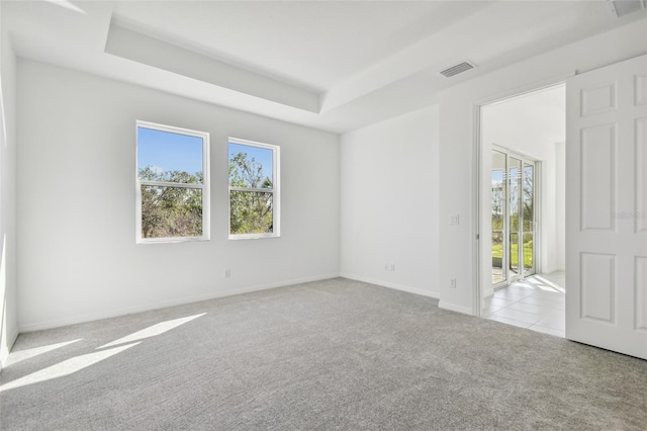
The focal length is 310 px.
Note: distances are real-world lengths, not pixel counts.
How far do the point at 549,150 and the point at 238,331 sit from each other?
22.5 feet

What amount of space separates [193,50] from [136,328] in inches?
122

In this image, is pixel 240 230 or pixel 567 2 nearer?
pixel 567 2

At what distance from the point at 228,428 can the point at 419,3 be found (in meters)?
3.49

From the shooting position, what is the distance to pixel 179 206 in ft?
13.8

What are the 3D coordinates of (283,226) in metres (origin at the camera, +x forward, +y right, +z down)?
(5.25, -0.68, 0.18)

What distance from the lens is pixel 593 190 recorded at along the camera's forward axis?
8.96 feet

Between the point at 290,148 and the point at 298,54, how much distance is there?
1.95m

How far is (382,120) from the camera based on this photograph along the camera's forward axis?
5.20m

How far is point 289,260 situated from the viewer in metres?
5.31

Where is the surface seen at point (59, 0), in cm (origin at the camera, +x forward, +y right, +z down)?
(238, -205, -166)

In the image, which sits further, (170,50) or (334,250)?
(334,250)

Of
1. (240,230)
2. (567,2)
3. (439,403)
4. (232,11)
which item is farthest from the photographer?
(240,230)

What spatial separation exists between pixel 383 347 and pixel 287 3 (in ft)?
10.3

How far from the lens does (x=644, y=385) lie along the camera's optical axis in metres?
2.10

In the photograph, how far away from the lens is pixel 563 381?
7.05 feet

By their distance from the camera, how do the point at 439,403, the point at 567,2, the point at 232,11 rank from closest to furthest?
the point at 439,403
the point at 567,2
the point at 232,11

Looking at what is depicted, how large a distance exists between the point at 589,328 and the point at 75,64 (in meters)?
5.67

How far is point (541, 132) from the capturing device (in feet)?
18.8

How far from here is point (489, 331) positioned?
122 inches

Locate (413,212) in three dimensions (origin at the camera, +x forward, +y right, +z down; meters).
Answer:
(4.79, 1.41, -0.04)

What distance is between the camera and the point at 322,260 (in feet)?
19.0

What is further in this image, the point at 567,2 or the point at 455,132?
the point at 455,132
